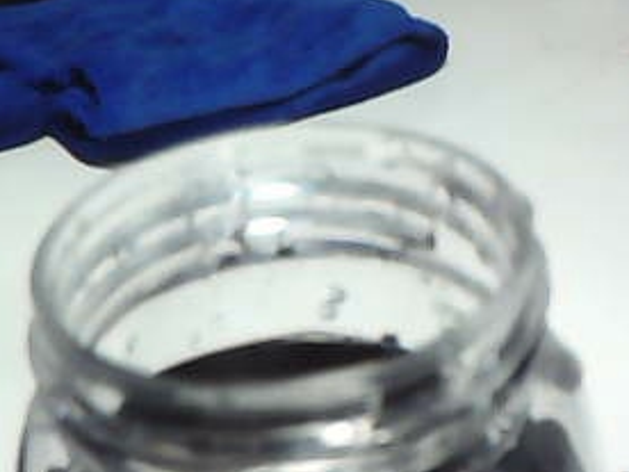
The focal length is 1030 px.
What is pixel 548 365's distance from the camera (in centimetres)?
27.6

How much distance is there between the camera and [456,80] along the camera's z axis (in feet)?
1.450

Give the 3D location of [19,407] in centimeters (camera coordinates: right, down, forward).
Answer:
(-8.0, 4.6, 27.9)

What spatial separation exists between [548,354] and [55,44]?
0.868 feet

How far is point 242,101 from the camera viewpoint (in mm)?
394

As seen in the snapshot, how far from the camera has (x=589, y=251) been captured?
324 millimetres

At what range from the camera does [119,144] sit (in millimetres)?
388

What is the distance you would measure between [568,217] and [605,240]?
0.054 ft

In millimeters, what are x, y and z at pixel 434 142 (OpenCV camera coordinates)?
(43, -34, 376)

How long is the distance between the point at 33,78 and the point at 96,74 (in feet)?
0.222

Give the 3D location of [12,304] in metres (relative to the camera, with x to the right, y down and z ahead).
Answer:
(-0.095, 0.021, 0.321)

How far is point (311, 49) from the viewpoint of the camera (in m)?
0.418

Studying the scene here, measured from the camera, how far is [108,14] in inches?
18.04

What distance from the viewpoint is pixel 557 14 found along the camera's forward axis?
1.647ft

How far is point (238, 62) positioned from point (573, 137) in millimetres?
130

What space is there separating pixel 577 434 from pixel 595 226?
0.339ft

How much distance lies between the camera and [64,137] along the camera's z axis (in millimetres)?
412
